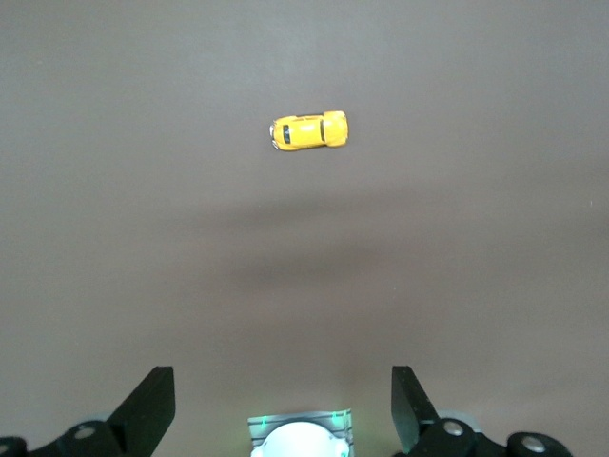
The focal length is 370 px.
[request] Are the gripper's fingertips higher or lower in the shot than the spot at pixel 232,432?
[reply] Higher
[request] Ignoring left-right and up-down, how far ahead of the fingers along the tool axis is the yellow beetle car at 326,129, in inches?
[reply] 14.3 in
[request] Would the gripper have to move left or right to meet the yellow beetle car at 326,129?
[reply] Right
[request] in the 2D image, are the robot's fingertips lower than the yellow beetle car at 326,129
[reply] Yes
